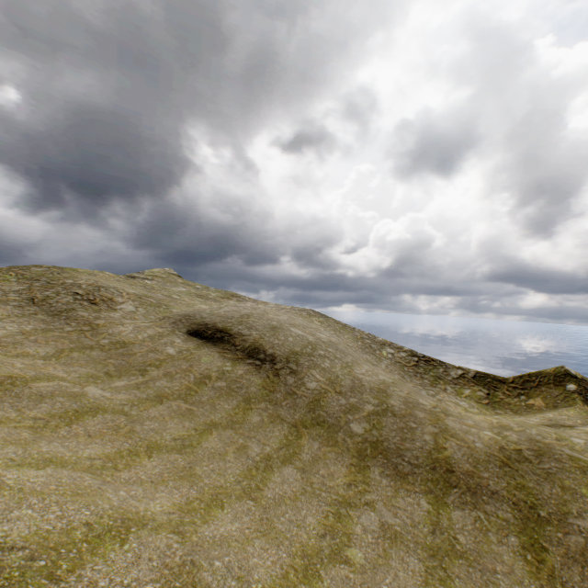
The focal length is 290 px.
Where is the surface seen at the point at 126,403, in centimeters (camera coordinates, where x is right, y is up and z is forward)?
(-717, -470, 1258)

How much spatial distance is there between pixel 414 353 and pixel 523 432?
22.4 m

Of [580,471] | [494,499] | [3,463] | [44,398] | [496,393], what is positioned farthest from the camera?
[496,393]

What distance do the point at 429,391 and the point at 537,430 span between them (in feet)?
45.9

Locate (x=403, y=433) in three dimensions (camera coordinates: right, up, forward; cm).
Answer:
(552, -700, 1478)

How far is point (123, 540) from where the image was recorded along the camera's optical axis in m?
5.63

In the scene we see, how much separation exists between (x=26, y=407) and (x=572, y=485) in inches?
842

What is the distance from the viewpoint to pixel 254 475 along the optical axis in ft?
34.7

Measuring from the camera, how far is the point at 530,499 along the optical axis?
11719mm

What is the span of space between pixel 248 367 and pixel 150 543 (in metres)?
12.8

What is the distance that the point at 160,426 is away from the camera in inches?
460

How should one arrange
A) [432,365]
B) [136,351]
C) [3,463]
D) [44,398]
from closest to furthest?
[3,463] → [44,398] → [136,351] → [432,365]

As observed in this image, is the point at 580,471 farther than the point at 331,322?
No

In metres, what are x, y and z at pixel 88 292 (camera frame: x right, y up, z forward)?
(-17.18, 0.12, 24.59)

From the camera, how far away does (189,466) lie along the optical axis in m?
9.88

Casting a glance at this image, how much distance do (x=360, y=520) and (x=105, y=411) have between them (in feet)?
33.5

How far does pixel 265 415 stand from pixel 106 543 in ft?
31.8

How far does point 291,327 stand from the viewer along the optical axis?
2553 cm

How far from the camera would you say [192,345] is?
20.3 meters

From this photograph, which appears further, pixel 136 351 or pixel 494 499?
pixel 136 351

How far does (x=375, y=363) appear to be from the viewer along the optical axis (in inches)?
1238

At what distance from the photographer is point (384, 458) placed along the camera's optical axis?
13094mm

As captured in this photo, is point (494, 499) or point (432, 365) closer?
point (494, 499)
